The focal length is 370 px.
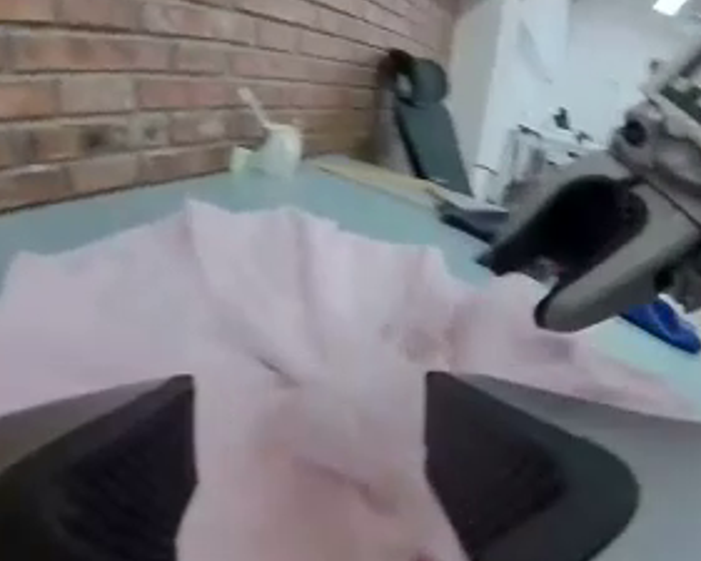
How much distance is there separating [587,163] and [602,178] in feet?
0.055

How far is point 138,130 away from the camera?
480mm

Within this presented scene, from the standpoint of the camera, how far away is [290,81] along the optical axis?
71.0 cm

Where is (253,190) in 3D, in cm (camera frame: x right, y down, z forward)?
(-16.3, -14.9, 60.4)

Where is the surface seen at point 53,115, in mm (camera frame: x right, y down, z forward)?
(-381, -198, 363)

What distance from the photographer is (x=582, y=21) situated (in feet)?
12.708

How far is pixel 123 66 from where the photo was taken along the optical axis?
1.350ft

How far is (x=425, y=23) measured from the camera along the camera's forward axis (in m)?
1.130

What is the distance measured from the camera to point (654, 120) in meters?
0.177

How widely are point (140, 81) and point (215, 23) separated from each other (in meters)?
0.171

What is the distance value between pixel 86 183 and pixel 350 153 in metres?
0.728

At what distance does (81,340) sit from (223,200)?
1.119 ft

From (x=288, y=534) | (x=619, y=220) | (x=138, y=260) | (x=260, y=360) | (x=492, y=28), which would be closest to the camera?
(x=288, y=534)

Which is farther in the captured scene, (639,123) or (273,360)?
(273,360)

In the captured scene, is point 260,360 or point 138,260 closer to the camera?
point 260,360

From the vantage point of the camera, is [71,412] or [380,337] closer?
[71,412]

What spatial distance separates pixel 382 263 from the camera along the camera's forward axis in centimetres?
44.9

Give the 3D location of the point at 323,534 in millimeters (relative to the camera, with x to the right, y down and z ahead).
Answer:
(-11, 130, 180)

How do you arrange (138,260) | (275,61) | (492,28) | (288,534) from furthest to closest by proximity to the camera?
(492,28) > (275,61) > (138,260) > (288,534)

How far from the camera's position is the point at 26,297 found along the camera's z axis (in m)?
0.255

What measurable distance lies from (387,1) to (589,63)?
487.4 centimetres

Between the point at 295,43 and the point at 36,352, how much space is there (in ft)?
2.375

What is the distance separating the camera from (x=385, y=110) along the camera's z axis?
43.50 inches
